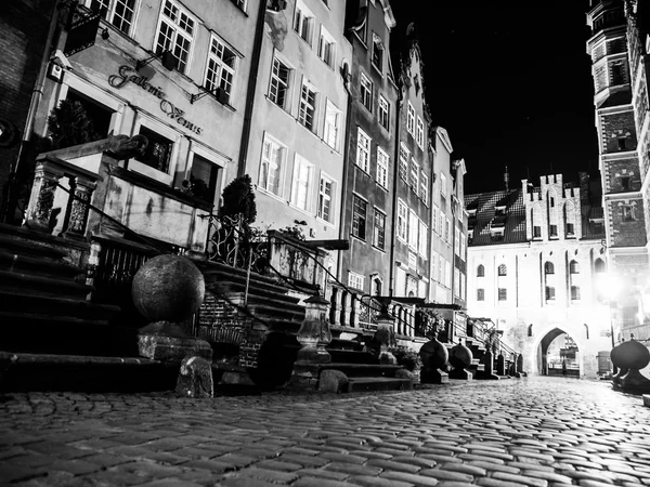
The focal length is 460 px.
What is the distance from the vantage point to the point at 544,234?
49.1 m

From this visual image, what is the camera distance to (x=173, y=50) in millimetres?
13414

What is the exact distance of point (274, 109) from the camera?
55.5 feet

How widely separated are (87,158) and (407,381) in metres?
8.19

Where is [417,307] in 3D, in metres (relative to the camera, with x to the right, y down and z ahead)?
(4.20, 2.92, 20.81)

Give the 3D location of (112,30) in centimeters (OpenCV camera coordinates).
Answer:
(-526, -526, 1136)

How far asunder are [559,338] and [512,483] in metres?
64.4

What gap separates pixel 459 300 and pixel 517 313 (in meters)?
15.1

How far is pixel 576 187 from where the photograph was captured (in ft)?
162

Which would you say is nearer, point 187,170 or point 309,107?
point 187,170

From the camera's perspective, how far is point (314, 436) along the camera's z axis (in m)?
3.62

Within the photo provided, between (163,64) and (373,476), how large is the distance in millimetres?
12768

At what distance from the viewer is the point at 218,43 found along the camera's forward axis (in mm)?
14914

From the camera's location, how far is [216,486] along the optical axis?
2199 millimetres

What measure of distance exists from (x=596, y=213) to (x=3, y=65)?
2055 inches

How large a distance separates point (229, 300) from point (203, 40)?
939 cm

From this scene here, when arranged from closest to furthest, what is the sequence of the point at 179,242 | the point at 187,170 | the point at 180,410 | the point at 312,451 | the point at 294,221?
1. the point at 312,451
2. the point at 180,410
3. the point at 179,242
4. the point at 187,170
5. the point at 294,221

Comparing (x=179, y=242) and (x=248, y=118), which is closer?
(x=179, y=242)

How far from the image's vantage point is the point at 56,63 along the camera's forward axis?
403 inches

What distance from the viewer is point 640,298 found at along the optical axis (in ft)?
101

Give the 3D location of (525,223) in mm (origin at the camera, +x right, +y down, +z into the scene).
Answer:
(22692, -2263, 51875)

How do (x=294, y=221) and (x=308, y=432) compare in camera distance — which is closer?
(x=308, y=432)

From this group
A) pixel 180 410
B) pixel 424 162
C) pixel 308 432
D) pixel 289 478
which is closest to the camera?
pixel 289 478
